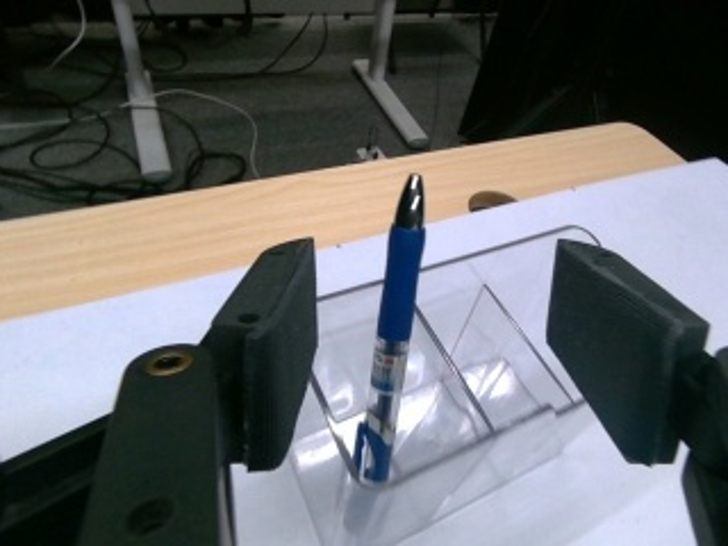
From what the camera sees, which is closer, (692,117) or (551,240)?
(551,240)

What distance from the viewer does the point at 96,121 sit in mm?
1388

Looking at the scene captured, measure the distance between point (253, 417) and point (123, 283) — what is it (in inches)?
10.14

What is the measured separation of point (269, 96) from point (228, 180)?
17.30 inches

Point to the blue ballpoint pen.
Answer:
(394, 331)

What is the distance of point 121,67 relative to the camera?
5.158ft

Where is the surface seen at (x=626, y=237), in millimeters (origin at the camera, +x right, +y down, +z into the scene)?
(196, -26, 353)

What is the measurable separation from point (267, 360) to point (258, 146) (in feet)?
4.656

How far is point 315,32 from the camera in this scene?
1.931m

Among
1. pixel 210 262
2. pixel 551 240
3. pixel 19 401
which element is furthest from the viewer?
pixel 210 262

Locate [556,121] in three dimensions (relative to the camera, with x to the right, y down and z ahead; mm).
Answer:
(538, -423, 1339)

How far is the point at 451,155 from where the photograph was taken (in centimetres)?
42.9

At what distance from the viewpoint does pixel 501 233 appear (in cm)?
34.0

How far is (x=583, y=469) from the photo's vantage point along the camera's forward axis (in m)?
0.234

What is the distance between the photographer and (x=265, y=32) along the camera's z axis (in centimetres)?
186.7

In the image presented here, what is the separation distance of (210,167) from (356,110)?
20.94 inches

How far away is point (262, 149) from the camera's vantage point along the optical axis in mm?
1407

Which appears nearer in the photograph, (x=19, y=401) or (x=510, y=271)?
(x=510, y=271)
